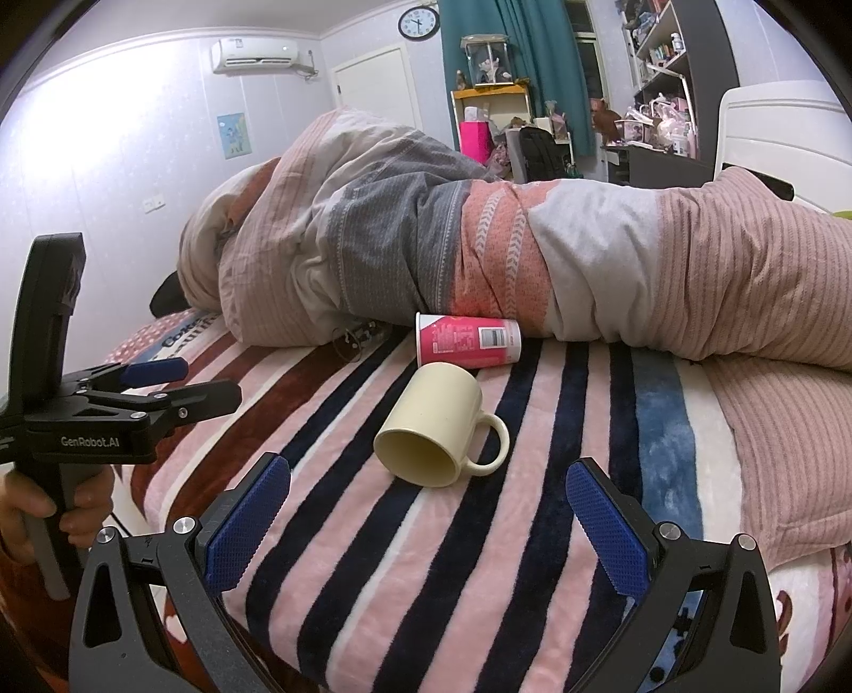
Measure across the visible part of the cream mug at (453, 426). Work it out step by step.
True size ≈ 11.6 cm
Edge pixels: (417, 485), (479, 385)
Size in the image = √((479 - 417)² + (485 - 385)²) = 118 px
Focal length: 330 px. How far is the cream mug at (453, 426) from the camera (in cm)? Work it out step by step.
Depth = focal length · true size / size in the image = 330 · 11.6 / 118 = 32.4 cm
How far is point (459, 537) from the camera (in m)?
0.245
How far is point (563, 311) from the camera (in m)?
0.360
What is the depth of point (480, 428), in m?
0.342
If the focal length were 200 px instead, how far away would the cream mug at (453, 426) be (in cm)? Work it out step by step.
Depth = focal length · true size / size in the image = 200 · 11.6 / 118 = 19.7 cm
